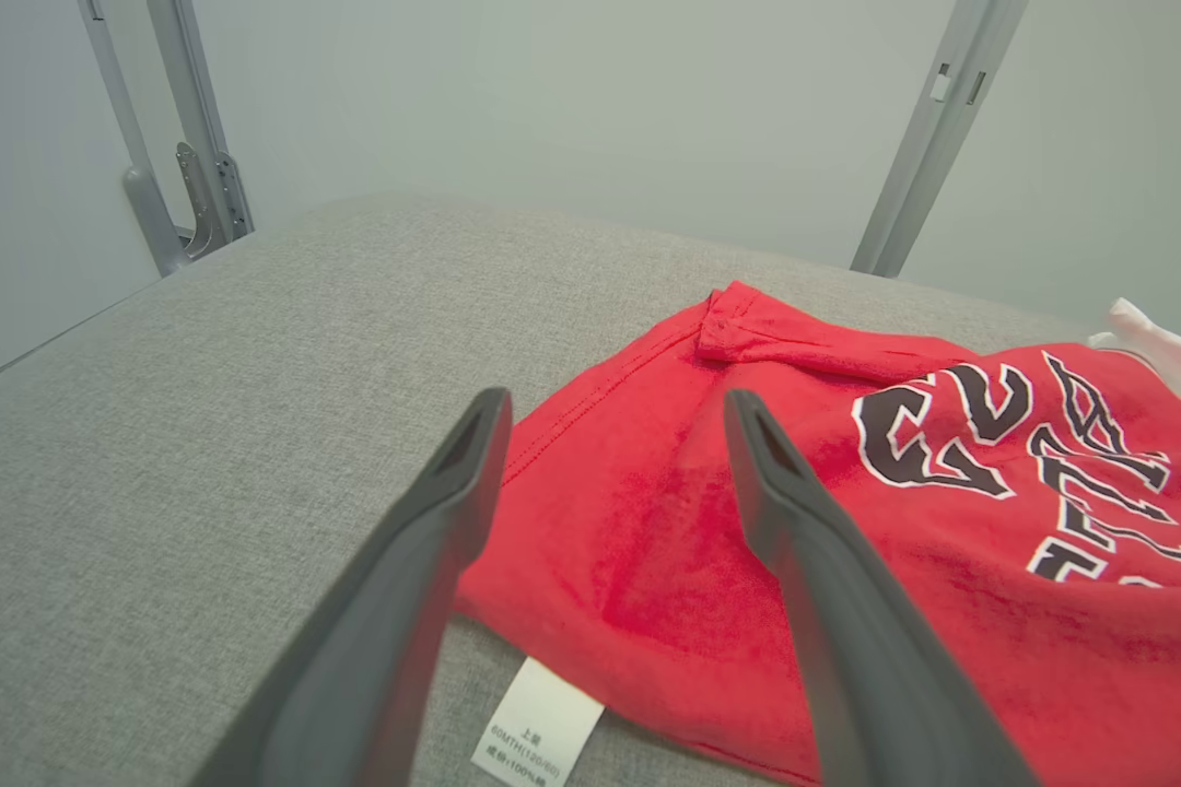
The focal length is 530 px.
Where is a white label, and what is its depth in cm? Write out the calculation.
Pixel: (540, 725)
Endpoints: (498, 708), (579, 756)
Span in pixels = sqrt((579 - 498)^2 + (756 - 708)^2) = 94 px
Real span ≈ 2.7 cm
Distance from the camera = focal length * real span / span in pixels = 530 * 2.7 / 94 = 15.2 cm
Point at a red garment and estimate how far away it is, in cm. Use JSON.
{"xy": [1138, 679], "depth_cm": 15.7}
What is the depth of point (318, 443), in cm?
22.0
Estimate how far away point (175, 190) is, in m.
0.872
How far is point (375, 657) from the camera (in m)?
0.060
